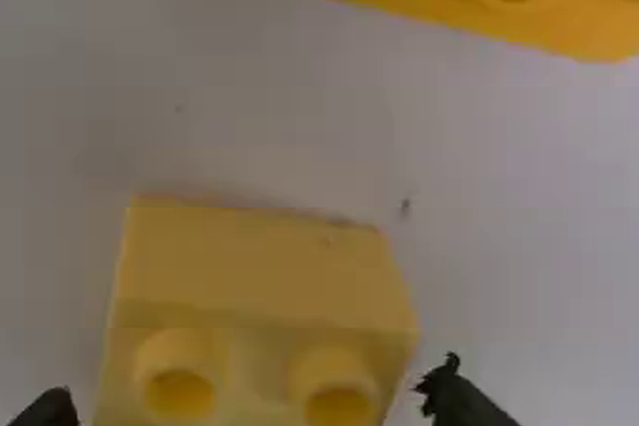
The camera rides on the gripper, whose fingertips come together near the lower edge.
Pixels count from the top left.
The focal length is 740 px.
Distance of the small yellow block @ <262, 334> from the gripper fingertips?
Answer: 0.9 in.
